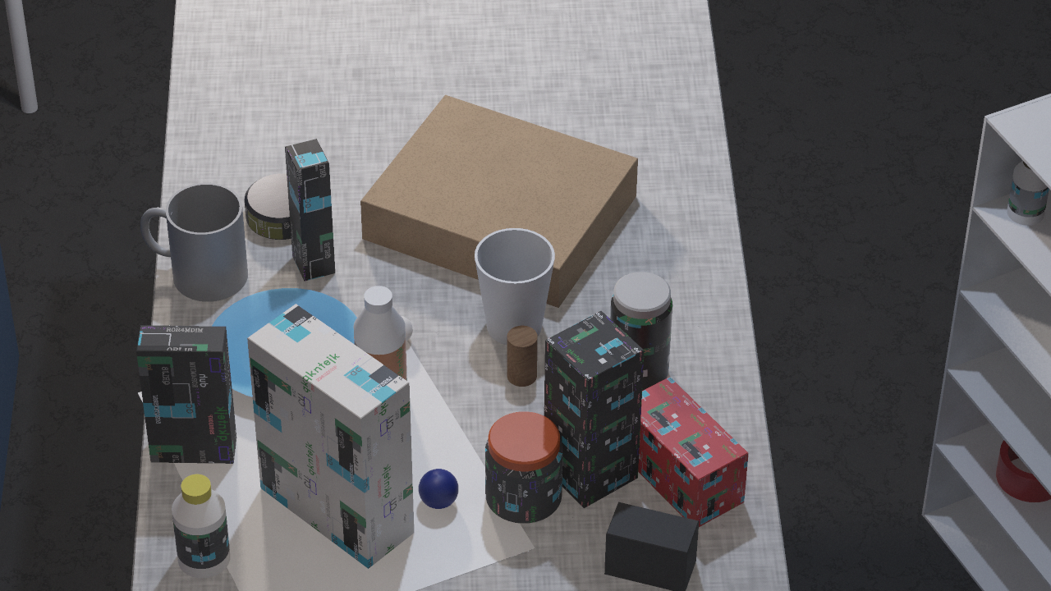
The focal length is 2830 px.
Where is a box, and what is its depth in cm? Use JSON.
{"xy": [689, 455], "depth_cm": 295.8}
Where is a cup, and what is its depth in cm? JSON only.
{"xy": [514, 279], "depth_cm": 319.8}
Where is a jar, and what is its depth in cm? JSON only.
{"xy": [645, 320], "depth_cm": 305.3}
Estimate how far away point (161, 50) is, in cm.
498.6
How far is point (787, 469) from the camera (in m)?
4.29
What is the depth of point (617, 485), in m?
3.02
